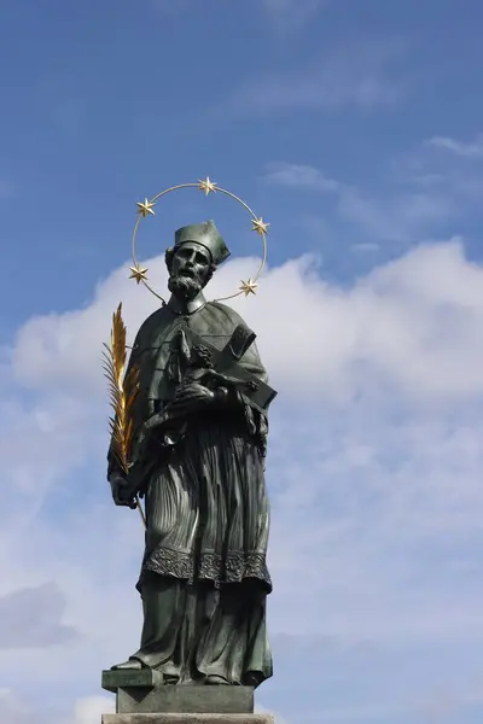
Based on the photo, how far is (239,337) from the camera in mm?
13109

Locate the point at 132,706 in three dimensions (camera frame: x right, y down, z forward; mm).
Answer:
(-938, 2960, 11969)

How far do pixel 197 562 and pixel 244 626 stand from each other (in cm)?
73

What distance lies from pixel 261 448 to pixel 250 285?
1695mm

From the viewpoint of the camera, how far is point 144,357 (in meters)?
13.5

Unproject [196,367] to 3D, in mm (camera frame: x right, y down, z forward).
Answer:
(-428, 51, 13180)

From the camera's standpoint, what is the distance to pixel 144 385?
13.4 metres

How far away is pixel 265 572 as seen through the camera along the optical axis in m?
12.6

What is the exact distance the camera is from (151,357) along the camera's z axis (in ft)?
44.1

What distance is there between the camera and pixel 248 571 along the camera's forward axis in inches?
495

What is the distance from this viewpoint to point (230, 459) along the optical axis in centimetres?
1302

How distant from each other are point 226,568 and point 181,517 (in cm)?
63

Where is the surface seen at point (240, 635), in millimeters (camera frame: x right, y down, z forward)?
(-5, 2480, 12641)

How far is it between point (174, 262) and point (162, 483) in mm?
2208

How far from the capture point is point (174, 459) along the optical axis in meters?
13.0

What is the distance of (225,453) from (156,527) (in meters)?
0.99

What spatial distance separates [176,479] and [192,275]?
80.4 inches

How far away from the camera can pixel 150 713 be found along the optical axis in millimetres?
11836
